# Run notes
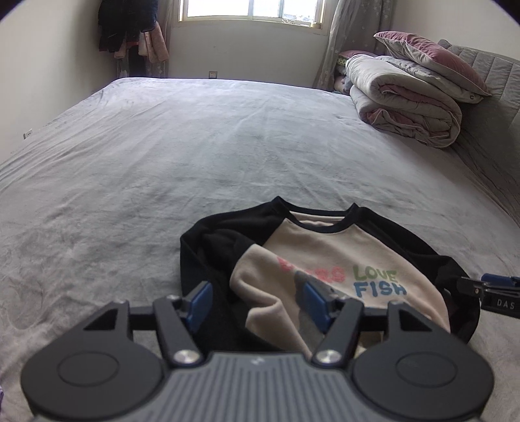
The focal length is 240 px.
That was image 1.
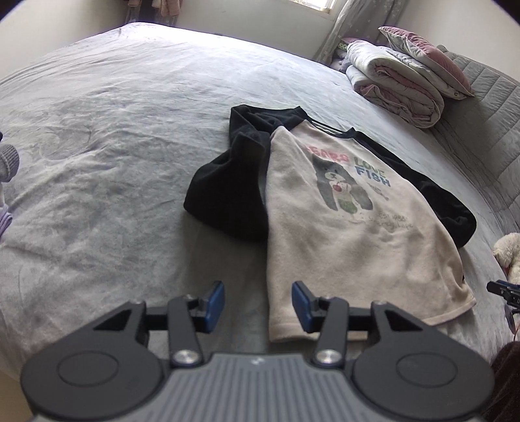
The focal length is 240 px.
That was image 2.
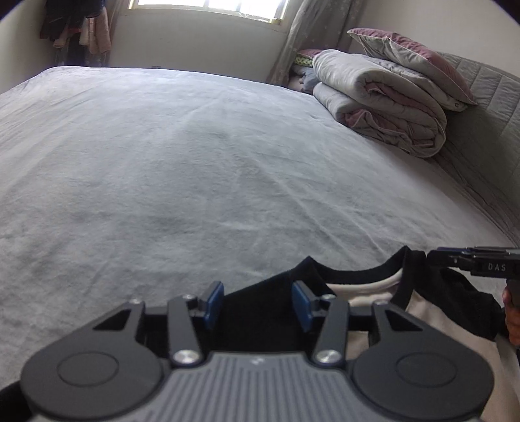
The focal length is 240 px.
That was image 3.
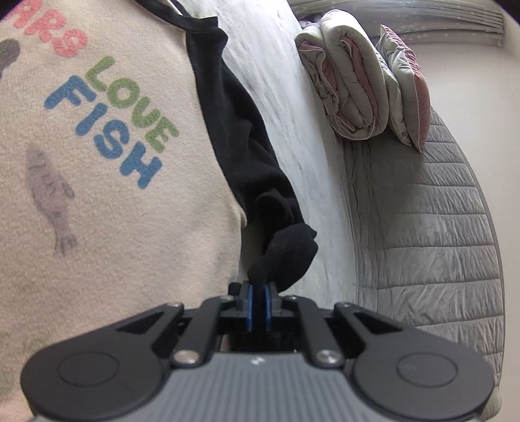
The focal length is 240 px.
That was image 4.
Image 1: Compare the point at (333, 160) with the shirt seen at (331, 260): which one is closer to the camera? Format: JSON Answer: {"result": "shirt seen at (331, 260)"}
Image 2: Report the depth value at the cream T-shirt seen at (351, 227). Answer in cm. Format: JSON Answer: {"result_cm": 30.1}
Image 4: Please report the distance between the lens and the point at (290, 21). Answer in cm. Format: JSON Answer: {"result_cm": 71.7}
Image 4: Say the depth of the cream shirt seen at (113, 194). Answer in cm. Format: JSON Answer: {"result_cm": 10.6}
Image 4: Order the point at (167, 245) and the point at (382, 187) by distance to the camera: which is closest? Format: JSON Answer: {"result": "point at (167, 245)"}
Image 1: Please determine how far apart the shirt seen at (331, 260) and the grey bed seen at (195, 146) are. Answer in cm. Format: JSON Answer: {"result_cm": 42.5}
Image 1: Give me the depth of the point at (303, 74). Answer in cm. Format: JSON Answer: {"result_cm": 202.0}
